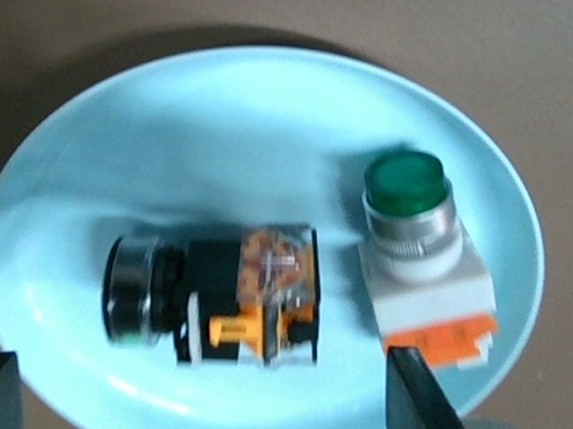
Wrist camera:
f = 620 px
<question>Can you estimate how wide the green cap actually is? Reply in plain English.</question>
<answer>Maybe 23mm.</answer>
